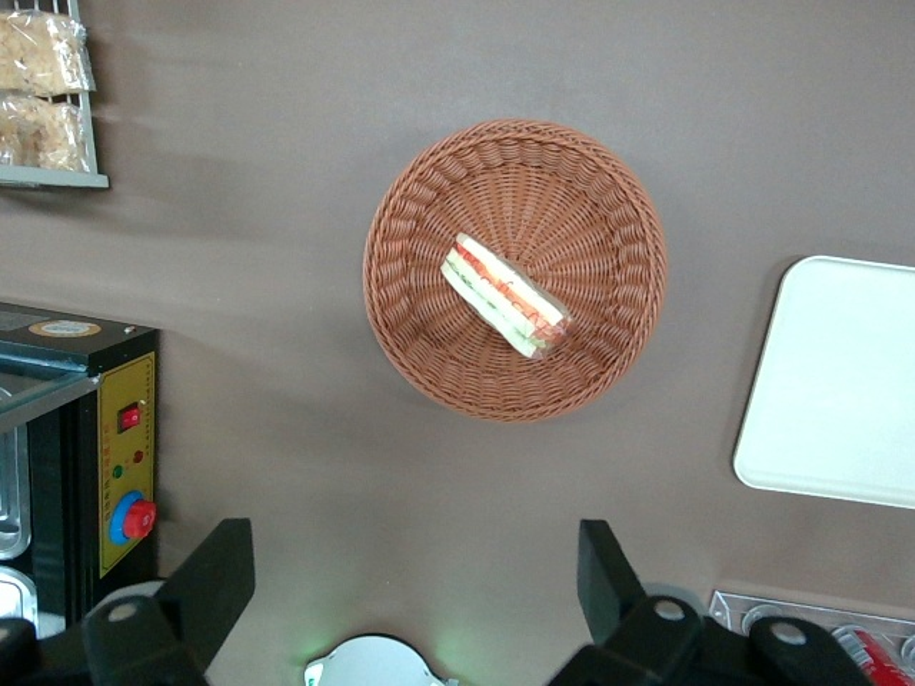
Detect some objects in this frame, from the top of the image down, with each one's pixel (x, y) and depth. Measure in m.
1. plastic bread bag: [43, 55]; 0.525 m
2. plastic bread bag: [52, 136]; 0.543 m
3. brown wicker basket: [551, 199]; 0.557 m
4. wrapped sandwich: [531, 319]; 0.491 m
5. black and yellow machine: [77, 393]; 0.499 m
6. white tray: [831, 412]; 0.609 m

